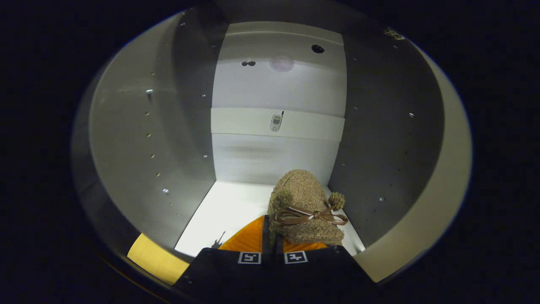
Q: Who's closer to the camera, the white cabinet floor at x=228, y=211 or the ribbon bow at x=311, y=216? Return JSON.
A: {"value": "ribbon bow"}
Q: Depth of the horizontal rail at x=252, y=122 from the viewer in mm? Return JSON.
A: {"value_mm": 316}
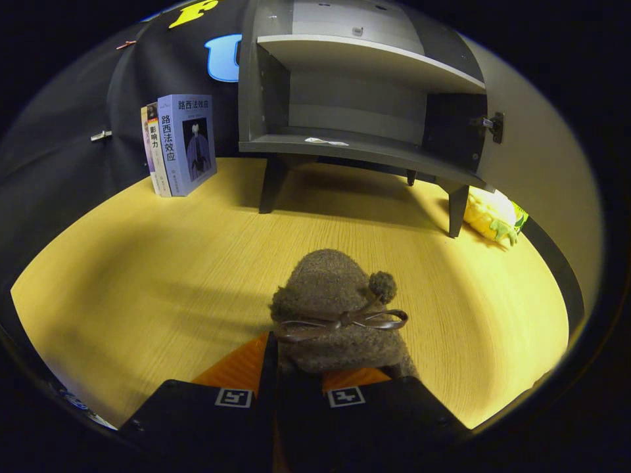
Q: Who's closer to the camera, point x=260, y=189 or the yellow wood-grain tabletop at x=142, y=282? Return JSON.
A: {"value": "yellow wood-grain tabletop at x=142, y=282"}
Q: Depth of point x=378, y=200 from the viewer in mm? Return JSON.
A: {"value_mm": 387}
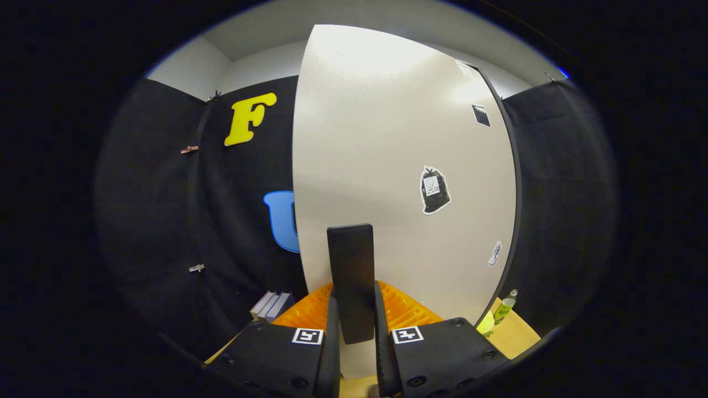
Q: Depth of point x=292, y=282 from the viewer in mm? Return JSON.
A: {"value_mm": 696}
